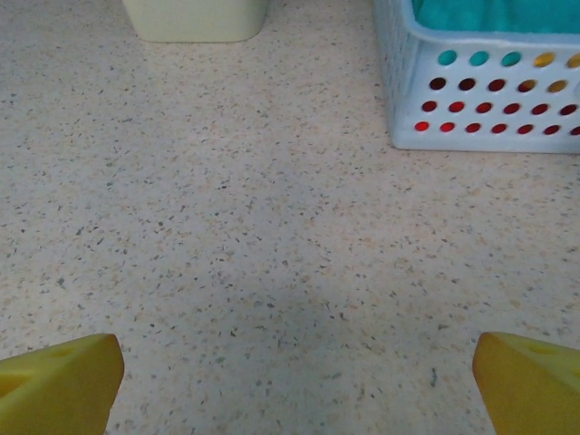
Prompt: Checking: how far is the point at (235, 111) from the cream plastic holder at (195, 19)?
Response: 104 mm

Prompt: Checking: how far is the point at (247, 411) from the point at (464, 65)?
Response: 189 mm

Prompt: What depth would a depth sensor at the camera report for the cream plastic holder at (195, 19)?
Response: 295 mm

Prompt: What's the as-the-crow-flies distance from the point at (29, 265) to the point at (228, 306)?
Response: 116 mm

